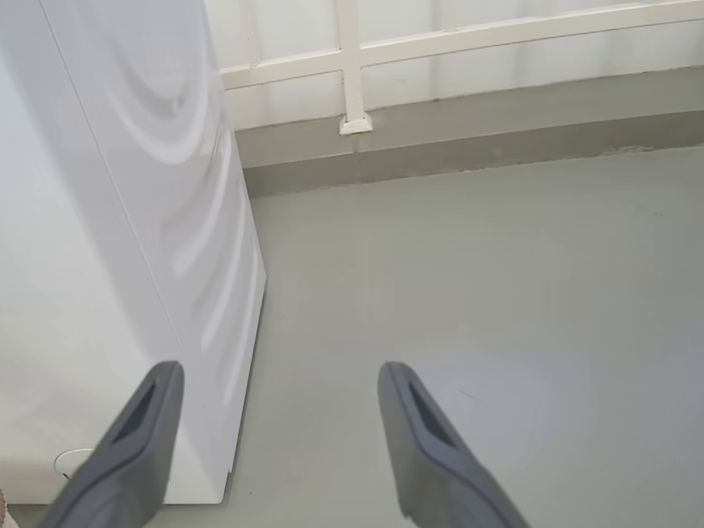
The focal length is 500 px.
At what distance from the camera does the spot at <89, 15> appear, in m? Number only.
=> 0.298
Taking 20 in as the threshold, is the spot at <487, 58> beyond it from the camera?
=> yes
